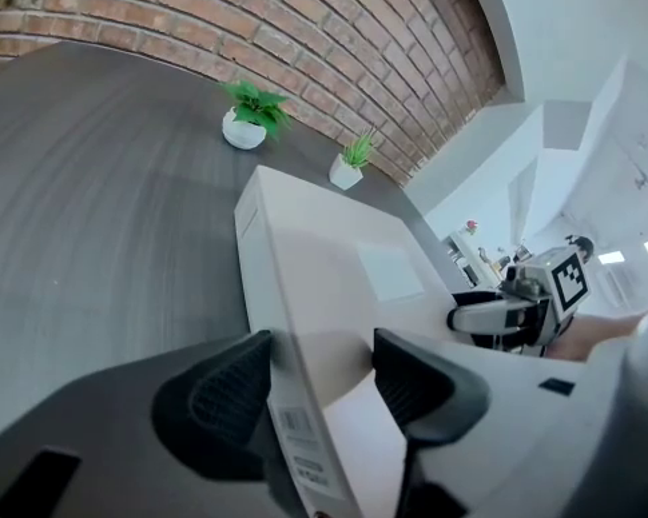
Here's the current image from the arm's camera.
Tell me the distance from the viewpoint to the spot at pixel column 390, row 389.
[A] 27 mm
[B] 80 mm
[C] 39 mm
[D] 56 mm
B
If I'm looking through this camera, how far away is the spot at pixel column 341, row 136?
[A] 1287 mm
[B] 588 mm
B
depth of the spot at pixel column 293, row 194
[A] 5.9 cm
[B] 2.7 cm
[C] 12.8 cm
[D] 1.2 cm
C
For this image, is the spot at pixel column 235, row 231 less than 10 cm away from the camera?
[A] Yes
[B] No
B
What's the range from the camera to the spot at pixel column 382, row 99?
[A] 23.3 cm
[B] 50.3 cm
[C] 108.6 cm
B
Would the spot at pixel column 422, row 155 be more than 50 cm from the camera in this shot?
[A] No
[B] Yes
B
